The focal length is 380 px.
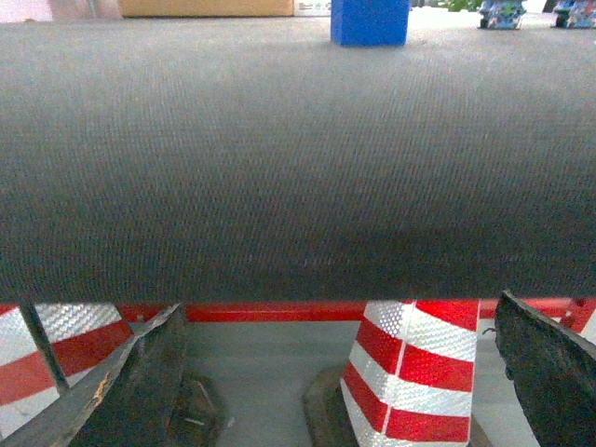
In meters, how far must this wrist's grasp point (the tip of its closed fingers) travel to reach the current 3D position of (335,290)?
0.035

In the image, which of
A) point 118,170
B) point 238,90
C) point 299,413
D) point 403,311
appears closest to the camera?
point 118,170

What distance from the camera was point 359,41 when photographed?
0.842 ft

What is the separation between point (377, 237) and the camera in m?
0.127

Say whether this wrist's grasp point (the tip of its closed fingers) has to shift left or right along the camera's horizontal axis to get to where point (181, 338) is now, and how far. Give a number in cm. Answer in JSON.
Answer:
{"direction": "left", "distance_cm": 4.2}

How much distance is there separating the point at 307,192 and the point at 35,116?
11.1cm

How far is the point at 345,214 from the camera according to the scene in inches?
4.92

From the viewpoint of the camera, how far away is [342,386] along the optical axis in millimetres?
784

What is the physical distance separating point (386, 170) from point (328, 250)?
33 mm

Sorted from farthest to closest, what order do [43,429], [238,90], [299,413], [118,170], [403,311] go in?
1. [299,413]
2. [403,311]
3. [238,90]
4. [118,170]
5. [43,429]

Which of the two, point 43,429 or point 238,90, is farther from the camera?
point 238,90

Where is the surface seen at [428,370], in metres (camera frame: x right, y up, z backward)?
(0.189, -0.214, -0.579)

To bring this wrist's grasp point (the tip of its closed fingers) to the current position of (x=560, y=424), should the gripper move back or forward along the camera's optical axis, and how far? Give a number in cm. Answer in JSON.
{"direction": "back", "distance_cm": 2.1}

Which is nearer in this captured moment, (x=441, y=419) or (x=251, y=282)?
(x=251, y=282)

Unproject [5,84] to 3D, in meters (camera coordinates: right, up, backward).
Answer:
(-0.134, 0.066, -0.167)

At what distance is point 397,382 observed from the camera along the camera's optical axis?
582 millimetres

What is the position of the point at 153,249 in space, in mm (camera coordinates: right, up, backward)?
(-51, -6, -124)

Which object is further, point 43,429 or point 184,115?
point 184,115

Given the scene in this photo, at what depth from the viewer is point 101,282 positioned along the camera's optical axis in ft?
0.416

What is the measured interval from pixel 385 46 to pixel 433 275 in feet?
0.613

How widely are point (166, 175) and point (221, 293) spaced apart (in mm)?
45

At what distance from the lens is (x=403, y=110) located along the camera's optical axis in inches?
5.66

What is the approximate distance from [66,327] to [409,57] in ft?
1.833

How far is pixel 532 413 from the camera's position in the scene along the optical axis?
0.088 metres

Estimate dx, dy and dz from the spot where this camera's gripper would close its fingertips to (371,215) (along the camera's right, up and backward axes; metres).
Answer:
(0.013, 0.028, -0.025)

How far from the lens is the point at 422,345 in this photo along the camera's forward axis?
0.557m

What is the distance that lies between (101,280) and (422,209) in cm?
11.1
